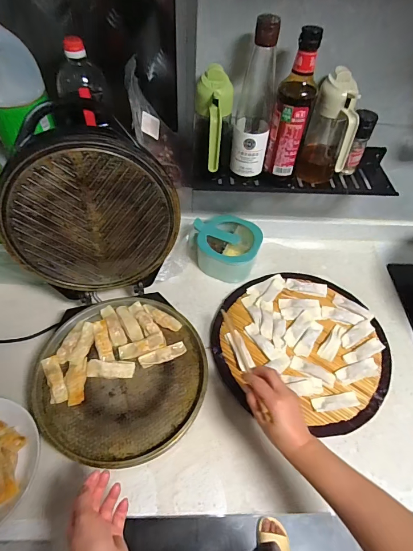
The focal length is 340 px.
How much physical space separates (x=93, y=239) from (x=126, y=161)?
0.500 ft

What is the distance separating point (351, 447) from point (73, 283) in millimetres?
587

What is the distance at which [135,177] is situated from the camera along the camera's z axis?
1.792 feet

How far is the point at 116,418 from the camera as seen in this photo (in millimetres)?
570

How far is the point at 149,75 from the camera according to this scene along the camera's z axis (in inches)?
31.41

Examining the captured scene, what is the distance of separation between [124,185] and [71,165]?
0.083 meters

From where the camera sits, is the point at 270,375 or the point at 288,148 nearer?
the point at 270,375

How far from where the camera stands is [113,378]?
0.597 metres

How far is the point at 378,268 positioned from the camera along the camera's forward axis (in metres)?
0.822

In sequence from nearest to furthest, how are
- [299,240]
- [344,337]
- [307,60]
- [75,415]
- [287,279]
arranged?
[307,60] < [75,415] < [344,337] < [287,279] < [299,240]

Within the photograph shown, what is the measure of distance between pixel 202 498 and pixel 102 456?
17.1 centimetres

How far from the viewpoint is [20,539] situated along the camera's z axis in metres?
0.494

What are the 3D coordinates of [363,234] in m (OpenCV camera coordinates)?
(0.389, -0.102, 0.843)

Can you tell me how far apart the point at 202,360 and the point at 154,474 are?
198 millimetres

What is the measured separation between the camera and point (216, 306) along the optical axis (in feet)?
2.448

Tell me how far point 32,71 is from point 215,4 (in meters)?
0.367

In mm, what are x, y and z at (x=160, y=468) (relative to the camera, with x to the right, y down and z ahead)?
(-76, 320, 564)

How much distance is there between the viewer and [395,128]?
67.7 centimetres

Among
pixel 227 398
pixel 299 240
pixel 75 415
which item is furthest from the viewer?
pixel 299 240

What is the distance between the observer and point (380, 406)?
0.625 m

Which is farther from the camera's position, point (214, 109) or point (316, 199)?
point (316, 199)

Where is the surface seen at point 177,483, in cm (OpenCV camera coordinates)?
(-4.8, 33.7, 55.1)

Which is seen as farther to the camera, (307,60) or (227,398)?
(227,398)
